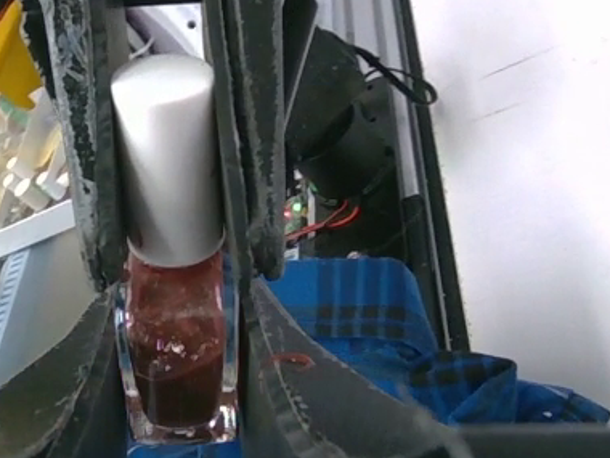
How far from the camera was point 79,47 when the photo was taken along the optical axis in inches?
3.76

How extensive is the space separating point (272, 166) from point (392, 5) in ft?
1.955

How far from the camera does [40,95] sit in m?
0.897

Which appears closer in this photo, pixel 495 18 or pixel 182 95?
pixel 182 95

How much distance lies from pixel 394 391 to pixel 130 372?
0.186 metres

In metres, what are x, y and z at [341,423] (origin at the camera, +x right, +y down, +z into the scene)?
(0.003, 0.021, 0.076)

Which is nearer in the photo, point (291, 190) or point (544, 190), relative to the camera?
point (544, 190)

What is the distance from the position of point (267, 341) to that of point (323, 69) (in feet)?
1.218

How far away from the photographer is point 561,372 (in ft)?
1.278

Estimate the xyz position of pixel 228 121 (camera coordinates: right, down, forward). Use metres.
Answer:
(-0.011, -0.015, 0.097)

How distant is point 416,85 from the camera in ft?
1.866

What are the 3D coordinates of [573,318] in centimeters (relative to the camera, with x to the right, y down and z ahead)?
(14.2, 4.8, 40.2)

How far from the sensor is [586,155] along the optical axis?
1.502ft

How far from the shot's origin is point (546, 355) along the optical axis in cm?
39.8

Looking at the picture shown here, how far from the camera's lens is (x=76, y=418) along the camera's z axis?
0.239 ft

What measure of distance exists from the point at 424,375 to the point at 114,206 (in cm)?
19.9

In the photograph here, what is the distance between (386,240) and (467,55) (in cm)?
17.4

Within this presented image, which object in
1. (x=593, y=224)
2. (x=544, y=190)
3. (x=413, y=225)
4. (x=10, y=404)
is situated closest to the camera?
(x=10, y=404)

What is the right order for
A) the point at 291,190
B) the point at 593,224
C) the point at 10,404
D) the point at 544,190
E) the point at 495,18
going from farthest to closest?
the point at 495,18 > the point at 291,190 > the point at 544,190 > the point at 593,224 > the point at 10,404

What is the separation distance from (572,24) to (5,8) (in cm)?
288.2

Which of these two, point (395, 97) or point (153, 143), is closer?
point (153, 143)

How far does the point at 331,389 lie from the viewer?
0.289 feet

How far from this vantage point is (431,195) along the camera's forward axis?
50.3cm
